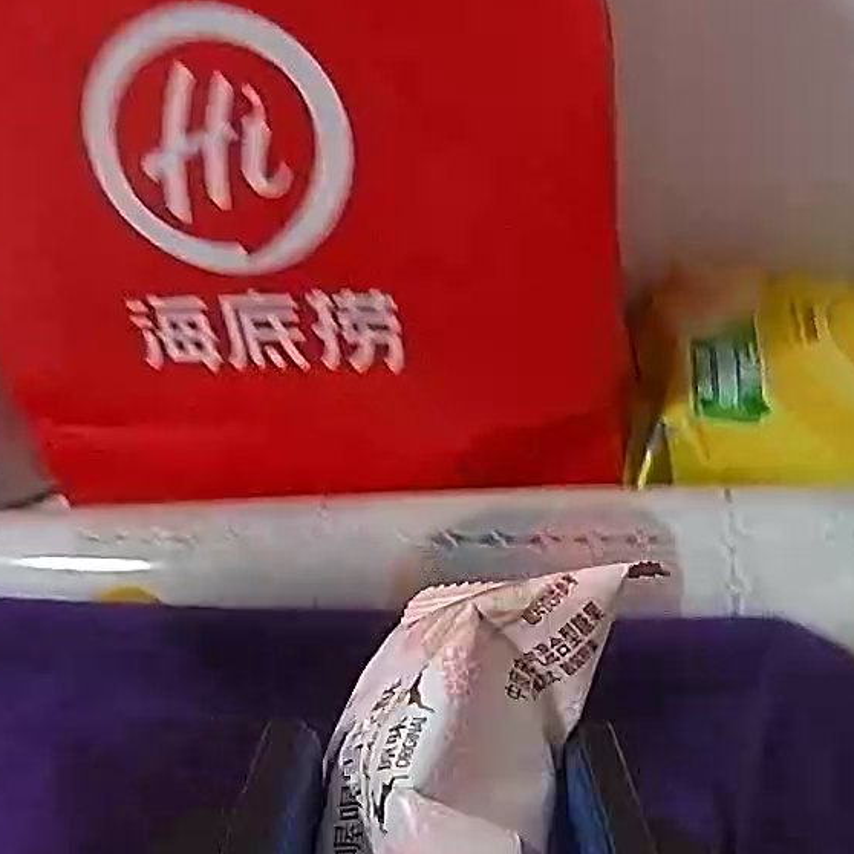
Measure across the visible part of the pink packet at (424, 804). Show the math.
Actual size ≈ 2.7 cm
Edge pixels: (326, 784), (548, 831)
Apparent size = √((548 − 326)² + (831 − 784)²) = 227 px
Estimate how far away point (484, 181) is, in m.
0.242
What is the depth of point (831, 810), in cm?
21.5
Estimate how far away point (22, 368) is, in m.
0.325
